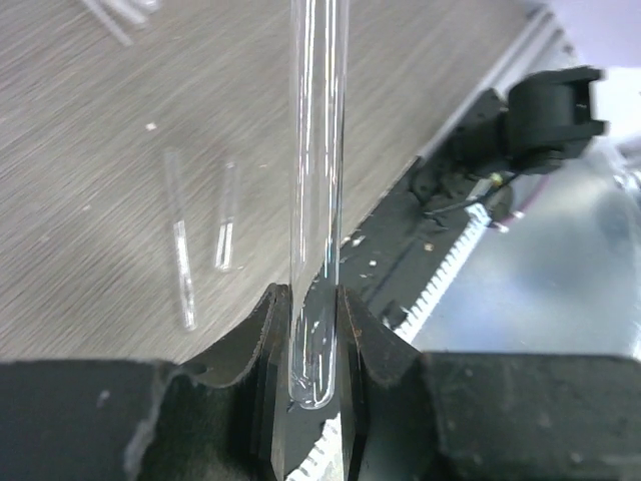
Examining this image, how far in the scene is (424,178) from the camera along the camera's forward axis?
43.6cm

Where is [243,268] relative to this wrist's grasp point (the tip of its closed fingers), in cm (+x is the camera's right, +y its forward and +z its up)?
(-6.4, 19.2, -0.4)

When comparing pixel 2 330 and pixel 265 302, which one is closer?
pixel 265 302

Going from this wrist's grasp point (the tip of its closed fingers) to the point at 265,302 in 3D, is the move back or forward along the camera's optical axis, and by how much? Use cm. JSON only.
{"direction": "back", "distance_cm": 3.2}

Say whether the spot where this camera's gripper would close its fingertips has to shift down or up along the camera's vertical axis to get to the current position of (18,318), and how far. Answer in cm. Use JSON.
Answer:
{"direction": "down", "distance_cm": 3.3}

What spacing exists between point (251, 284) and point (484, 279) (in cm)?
29.3

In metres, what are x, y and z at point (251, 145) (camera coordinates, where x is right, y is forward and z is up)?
(-0.062, 0.352, 0.087)

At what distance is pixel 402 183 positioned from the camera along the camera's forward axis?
429mm

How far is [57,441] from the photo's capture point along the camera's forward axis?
0.097 feet

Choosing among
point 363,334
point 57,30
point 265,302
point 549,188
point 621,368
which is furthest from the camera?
point 549,188

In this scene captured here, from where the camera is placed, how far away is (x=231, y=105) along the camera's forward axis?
13.60 inches

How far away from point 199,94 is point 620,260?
67.8cm

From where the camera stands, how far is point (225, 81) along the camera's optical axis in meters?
0.345

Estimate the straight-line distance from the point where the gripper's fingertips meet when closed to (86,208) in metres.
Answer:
0.224

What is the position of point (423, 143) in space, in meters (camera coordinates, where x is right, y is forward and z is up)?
(0.116, 0.449, 0.113)

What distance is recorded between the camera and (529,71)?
55.6cm

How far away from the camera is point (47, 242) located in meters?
0.275

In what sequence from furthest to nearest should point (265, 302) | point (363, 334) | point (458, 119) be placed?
point (458, 119)
point (265, 302)
point (363, 334)

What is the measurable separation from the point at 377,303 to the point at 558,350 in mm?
317

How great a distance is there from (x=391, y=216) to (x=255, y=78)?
192 mm

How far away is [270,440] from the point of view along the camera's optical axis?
63mm

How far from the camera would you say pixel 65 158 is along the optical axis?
0.284 m

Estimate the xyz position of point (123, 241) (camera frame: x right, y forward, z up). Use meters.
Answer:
(-0.151, 0.298, 0.001)

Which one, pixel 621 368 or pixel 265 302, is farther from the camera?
pixel 265 302

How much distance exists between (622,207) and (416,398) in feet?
2.577

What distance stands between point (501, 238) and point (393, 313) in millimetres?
196

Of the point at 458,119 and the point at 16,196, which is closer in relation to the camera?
the point at 16,196
